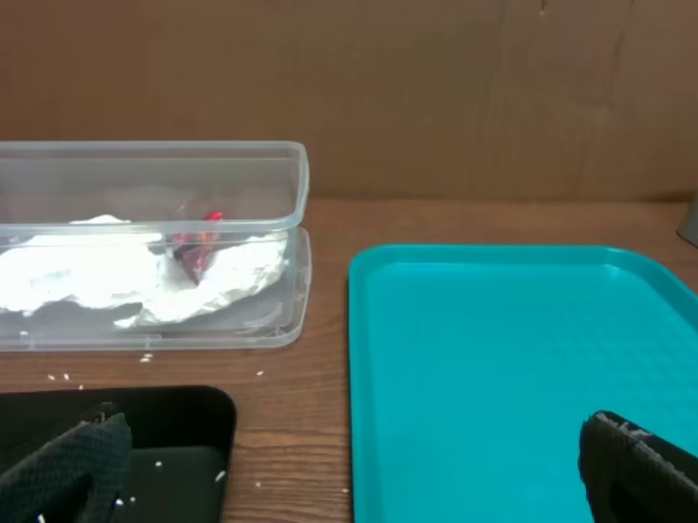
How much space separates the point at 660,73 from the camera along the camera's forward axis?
547 millimetres

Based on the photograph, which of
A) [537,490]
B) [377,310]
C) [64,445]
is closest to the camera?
[64,445]

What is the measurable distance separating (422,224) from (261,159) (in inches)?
8.06

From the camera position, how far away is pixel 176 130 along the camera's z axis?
0.583 metres

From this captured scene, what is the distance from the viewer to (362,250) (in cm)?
45.8

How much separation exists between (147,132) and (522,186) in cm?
48.2

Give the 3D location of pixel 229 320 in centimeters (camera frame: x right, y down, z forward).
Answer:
(-9.1, 4.5, 36.3)

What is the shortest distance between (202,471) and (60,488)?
8.41 inches

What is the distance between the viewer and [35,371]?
13.22 inches

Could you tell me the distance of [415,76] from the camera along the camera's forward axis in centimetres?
54.6

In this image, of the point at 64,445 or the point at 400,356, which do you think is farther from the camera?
the point at 400,356

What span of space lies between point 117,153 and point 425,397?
36.5cm

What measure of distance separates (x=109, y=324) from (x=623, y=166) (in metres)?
0.618

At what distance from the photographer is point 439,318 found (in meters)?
0.396

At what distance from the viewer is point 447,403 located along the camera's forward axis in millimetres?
316

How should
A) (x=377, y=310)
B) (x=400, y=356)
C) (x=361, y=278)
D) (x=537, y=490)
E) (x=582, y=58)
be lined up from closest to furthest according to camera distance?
(x=537, y=490) < (x=400, y=356) < (x=377, y=310) < (x=361, y=278) < (x=582, y=58)

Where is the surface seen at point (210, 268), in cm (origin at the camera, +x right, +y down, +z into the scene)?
(-10.7, 0.5, 36.7)

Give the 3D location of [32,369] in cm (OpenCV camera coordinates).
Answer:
(-22.5, 7.7, 33.7)

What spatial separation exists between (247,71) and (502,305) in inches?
15.07

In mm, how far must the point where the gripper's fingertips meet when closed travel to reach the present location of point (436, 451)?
210

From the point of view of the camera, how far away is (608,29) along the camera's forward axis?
0.521m

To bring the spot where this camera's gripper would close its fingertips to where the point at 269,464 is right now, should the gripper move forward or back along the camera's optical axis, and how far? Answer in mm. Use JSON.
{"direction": "forward", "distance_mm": 179}

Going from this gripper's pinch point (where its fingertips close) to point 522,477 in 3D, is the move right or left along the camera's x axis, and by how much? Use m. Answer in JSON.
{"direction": "right", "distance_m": 0.099}

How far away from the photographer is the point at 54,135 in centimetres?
58.6

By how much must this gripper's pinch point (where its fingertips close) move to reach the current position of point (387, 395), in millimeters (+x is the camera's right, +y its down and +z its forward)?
(25, 57, 225)

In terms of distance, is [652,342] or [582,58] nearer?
[652,342]

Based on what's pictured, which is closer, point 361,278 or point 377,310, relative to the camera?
point 377,310
